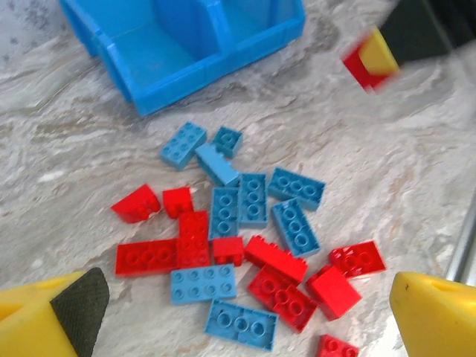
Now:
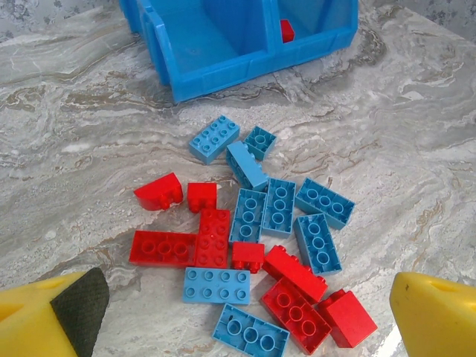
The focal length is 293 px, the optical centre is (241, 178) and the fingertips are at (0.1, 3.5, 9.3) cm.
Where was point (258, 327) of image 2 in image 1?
[247, 316]
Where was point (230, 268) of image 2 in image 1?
[214, 265]
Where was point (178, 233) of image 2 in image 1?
[159, 240]
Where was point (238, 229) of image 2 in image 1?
[216, 227]
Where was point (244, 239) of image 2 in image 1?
[223, 235]
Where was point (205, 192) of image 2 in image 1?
[180, 197]
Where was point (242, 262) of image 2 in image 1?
[223, 257]
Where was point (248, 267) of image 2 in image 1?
[230, 261]
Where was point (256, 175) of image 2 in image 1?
[227, 172]
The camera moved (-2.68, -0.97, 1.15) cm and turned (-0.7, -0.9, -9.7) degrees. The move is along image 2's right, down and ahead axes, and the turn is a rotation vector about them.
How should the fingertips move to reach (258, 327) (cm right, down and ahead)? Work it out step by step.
In image 1: (247, 316)
Lens distortion: small
With the camera's turn undone = (247, 316) rotated by (0.7, 0.9, 9.7) degrees = (229, 311)
Parallax in x = 229 − 258 = -29 px
Pixels from centre = 229 − 241 = -12 px
Depth = (focal length × move right − pixels from centre × move ahead) ÷ parallax = (293 × (-2.68) − (-12) × 1.15) ÷ (-29) = (-785.24 − (-13.8)) ÷ (-29) = -771.44 ÷ (-29) = 26.6 cm
Right of the camera = (x − centre x) × depth ÷ focal length = (258 − 241) × 26.6 ÷ 293 = 1.5 cm
Down from the camera = (y − centre y) × depth ÷ focal length = (327 − 178) × 26.6 ÷ 293 = 13.5 cm
Offset = (right, down, depth) − fingertips = (1.5, 13.5, 26.6) − (0.1, 3.5, 9.3) = (1.4, 10.0, 17.3) cm
Between the fingers? no
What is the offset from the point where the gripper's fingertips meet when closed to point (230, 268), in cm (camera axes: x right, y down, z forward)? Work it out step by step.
In image 1: (214, 265)
Lens distortion: small
With the camera's turn undone = (214, 265) rotated by (0.7, 0.9, 9.7) degrees = (205, 256)
Parallax in x = 205 − 230 = -25 px
Pixels from centre = 205 − 241 = -36 px
Depth = (focal length × move right − pixels from centre × move ahead) ÷ parallax = (293 × (-2.68) − (-36) × 1.15) ÷ (-25) = (-785.24 − (-41.4)) ÷ (-25) = -743.84 ÷ (-25) = 29.8 cm
Right of the camera = (x − centre x) × depth ÷ focal length = (230 − 241) × 29.8 ÷ 293 = -1.1 cm
Down from the camera = (y − centre y) × depth ÷ focal length = (268 − 178) × 29.8 ÷ 293 = 9.2 cm
Offset = (right, down, depth) − fingertips = (-1.1, 9.2, 29.8) − (0.1, 3.5, 9.3) = (-1.2, 5.7, 20.5) cm
Between the fingers? no
